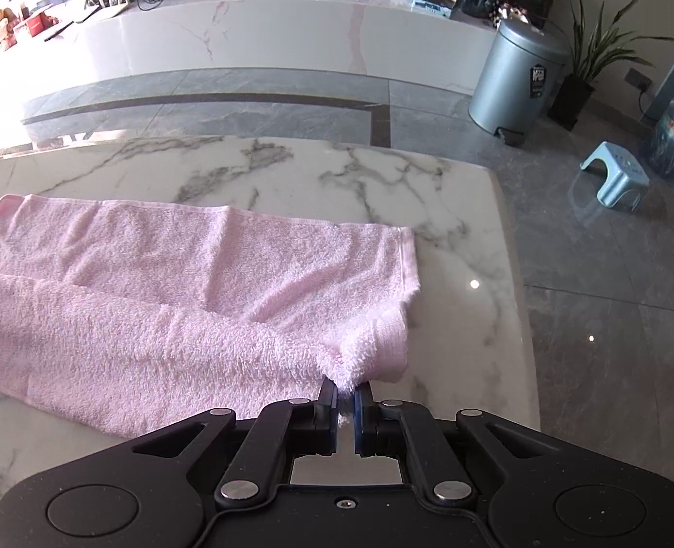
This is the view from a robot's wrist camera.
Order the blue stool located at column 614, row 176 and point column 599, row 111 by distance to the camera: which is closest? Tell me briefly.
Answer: Pretty sure it's the blue stool located at column 614, row 176.
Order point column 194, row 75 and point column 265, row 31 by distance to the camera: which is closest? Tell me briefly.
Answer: Pretty sure it's point column 265, row 31.
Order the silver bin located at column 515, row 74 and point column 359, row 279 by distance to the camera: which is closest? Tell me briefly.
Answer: Pretty sure it's point column 359, row 279.
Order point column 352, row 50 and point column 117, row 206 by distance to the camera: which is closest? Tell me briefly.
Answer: Pretty sure it's point column 117, row 206.
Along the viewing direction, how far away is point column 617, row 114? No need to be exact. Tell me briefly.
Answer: It's 122 cm away.
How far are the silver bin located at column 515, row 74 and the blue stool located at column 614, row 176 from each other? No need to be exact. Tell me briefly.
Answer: 44 cm or so.
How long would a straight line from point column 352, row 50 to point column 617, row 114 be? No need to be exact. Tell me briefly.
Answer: That's roughly 120 cm.
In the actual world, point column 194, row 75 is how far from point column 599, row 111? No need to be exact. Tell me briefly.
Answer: About 162 cm.
